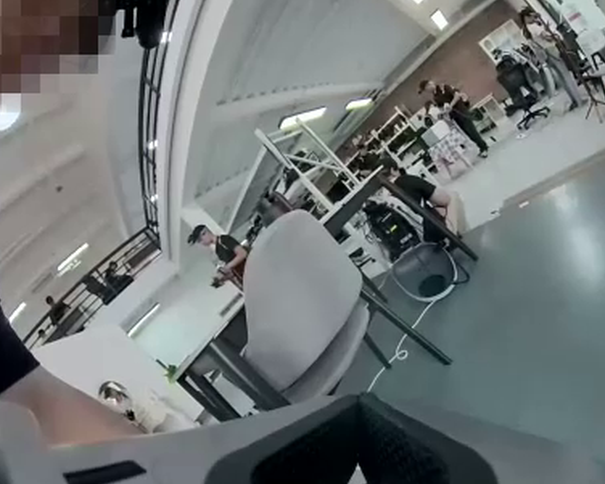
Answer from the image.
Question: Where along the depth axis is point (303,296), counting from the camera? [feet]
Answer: Roughly 1.6 ft.

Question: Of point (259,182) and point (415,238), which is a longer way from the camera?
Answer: Farther: point (259,182)

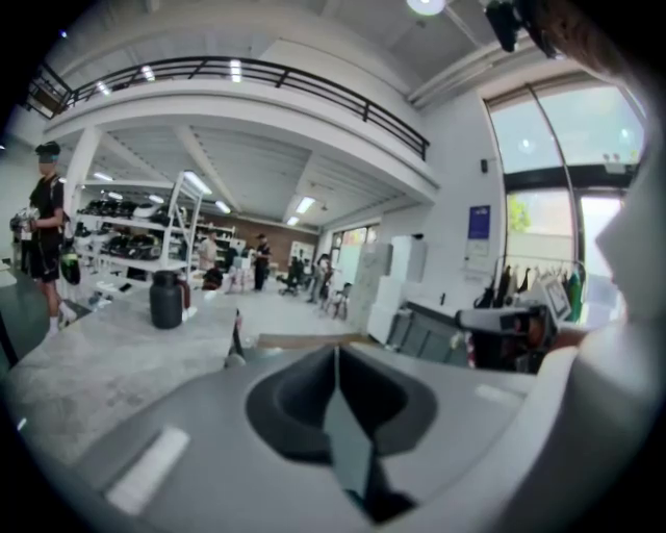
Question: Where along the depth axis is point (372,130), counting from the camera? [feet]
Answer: Roughly 4.9 ft.

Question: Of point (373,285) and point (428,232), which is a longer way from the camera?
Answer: Farther: point (373,285)

